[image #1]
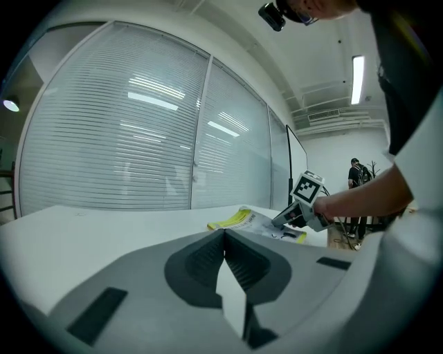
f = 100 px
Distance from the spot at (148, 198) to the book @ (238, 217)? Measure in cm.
44.7
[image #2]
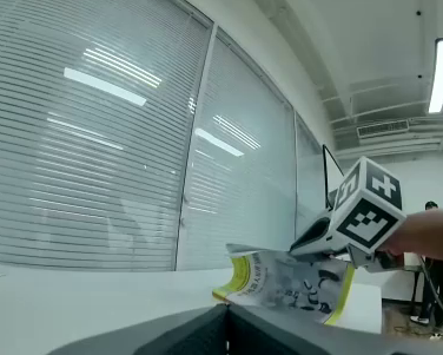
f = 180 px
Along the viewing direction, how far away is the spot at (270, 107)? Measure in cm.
137.9
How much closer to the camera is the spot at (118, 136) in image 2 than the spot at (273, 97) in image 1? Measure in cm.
105.7
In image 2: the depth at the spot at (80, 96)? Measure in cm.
48.7
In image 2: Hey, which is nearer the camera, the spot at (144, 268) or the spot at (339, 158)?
spot at (144, 268)
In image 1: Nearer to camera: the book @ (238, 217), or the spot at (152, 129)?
book @ (238, 217)
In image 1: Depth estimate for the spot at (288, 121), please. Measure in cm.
205.7
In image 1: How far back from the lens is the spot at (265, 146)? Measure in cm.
122.4
